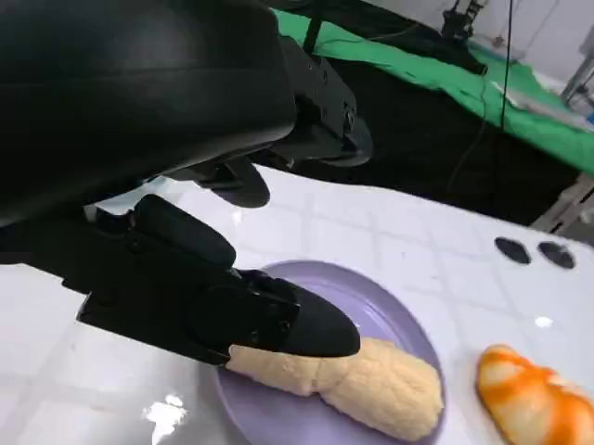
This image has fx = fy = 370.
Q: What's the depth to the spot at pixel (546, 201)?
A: About 34.4 in
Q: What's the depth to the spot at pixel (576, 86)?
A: About 45.6 in
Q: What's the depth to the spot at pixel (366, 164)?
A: About 35.3 in
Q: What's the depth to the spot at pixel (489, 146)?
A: About 32.6 in
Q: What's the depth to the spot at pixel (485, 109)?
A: About 31.0 in
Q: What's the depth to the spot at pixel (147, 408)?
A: About 9.9 in
